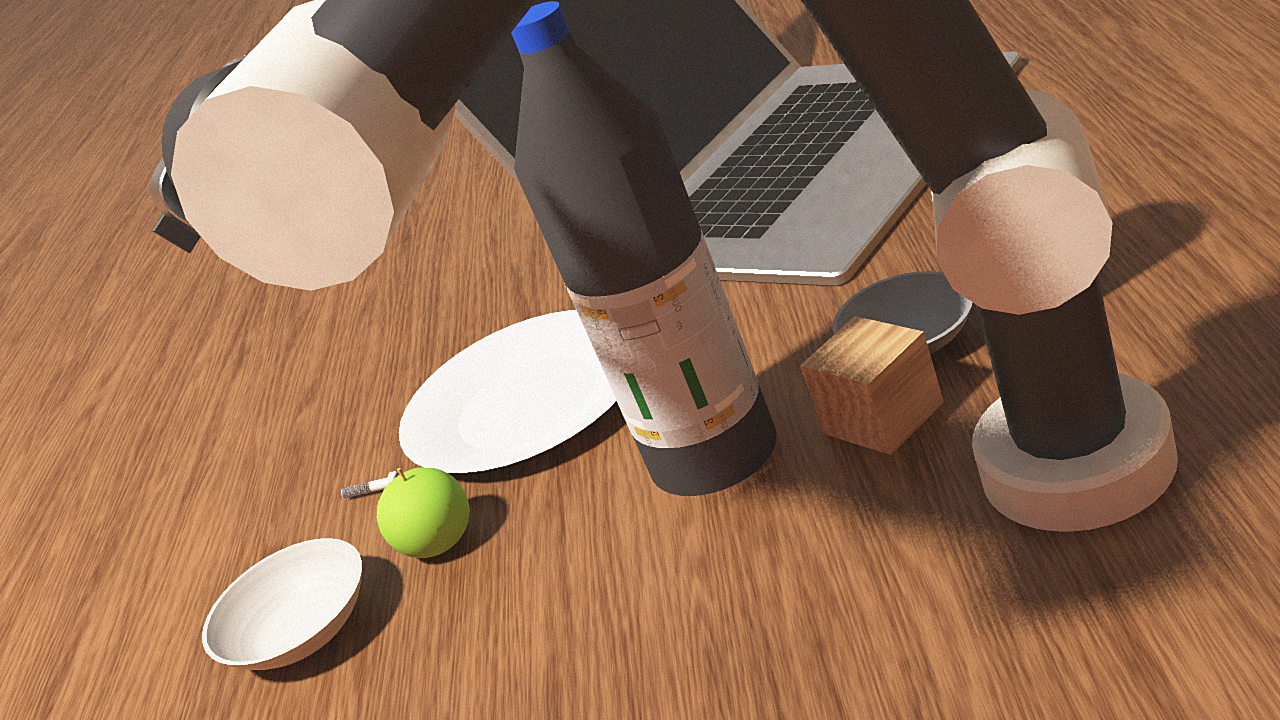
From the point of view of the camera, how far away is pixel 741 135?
125.8 centimetres

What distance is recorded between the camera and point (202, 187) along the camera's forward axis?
0.474m

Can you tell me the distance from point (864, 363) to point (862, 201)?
0.292m

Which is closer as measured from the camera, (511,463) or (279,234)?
(279,234)

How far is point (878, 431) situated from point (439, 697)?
0.995 feet

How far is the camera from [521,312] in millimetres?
1146

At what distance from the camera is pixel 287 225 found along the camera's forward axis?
1.570 feet

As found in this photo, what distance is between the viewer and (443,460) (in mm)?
967

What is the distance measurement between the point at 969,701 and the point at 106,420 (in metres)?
0.903

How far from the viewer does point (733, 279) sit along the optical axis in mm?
1059

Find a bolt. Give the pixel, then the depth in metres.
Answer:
[368, 486], 0.986 metres

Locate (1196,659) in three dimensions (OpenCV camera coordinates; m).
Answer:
(0.257, 0.138, 0.624)

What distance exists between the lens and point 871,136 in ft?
3.808

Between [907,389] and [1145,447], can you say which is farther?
[907,389]

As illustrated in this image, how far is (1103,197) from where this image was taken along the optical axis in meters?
0.628

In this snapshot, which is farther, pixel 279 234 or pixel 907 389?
pixel 907 389

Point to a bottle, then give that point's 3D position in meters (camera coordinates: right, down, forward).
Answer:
(636, 265), at (-0.002, -0.054, 0.766)

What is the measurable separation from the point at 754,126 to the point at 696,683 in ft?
2.208

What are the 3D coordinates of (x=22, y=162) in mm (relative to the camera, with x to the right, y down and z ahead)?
(-1004, -321, 2197)
